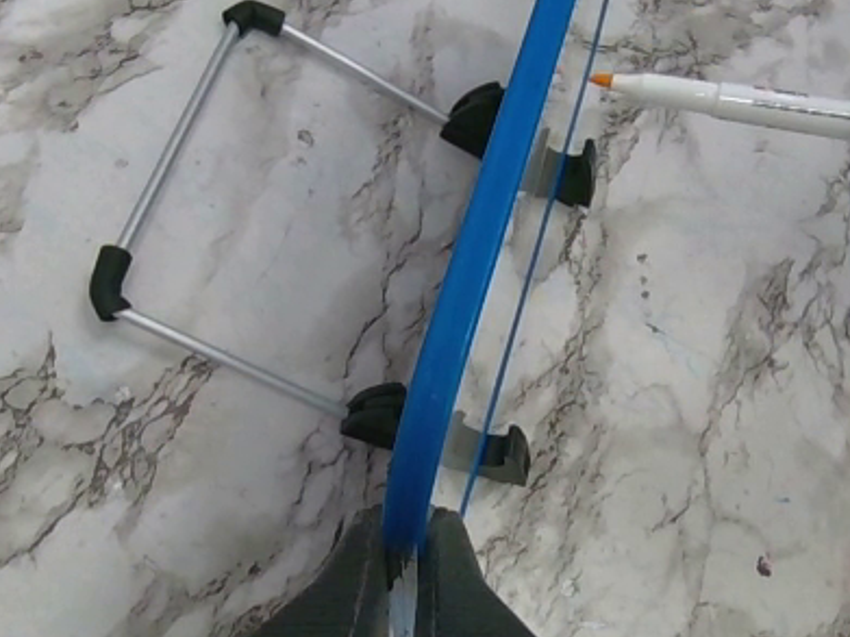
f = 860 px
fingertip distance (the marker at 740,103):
6.3 in
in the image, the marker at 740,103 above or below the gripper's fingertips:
above
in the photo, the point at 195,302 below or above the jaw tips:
above
